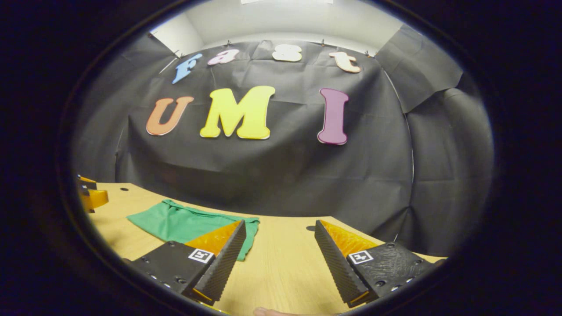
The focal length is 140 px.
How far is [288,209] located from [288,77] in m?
0.76

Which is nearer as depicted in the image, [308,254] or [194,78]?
[308,254]

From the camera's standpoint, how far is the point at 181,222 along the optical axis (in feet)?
0.92

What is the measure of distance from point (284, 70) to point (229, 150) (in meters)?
0.60

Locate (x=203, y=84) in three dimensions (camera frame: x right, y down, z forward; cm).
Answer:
(-48.0, -53.0, 62.8)

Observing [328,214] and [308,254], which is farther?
[328,214]

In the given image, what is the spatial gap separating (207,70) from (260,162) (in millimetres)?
832

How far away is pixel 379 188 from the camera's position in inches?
20.51

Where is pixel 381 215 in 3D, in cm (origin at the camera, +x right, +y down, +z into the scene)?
(45.2, 27.9, 47.8)

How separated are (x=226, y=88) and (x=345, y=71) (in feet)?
2.38

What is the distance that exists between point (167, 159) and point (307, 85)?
0.85m

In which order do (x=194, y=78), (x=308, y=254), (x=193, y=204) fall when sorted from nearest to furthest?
(x=308, y=254) < (x=193, y=204) < (x=194, y=78)

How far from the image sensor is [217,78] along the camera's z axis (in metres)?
0.64

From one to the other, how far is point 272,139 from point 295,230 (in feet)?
1.32

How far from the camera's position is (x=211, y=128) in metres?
0.58

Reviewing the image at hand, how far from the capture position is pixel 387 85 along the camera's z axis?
1.963 ft

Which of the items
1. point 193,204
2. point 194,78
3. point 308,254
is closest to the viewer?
point 308,254

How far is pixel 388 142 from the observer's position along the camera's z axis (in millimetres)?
551

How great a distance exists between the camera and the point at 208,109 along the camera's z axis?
0.60 m

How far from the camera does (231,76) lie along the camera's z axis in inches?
24.94

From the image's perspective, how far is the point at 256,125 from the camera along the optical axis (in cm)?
58.7

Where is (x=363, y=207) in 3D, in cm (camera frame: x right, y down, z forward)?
(35.8, 23.1, 51.9)
